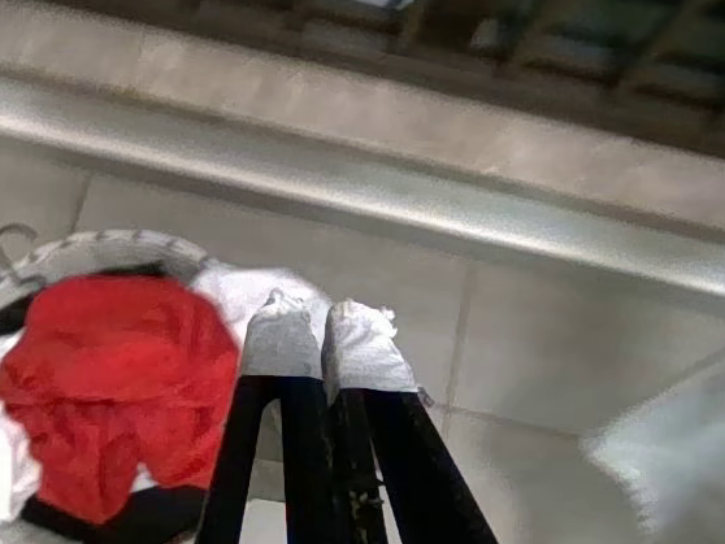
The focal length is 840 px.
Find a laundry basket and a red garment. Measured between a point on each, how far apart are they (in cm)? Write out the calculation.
Laundry basket: pixel (94, 252), depth ≈ 91.8 cm
Red garment: pixel (117, 371), depth ≈ 76.6 cm
Offset in the image plane ≈ 13.7 cm
Depth offset = 91.8 - 76.6 = 15.2 cm
Straight-line distance = √(offset in the image plane² + depth offset²) = √(13.7² + 15.2²) = 20.5 cm
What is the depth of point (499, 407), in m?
1.227
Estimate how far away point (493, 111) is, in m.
1.040
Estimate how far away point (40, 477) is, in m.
0.816
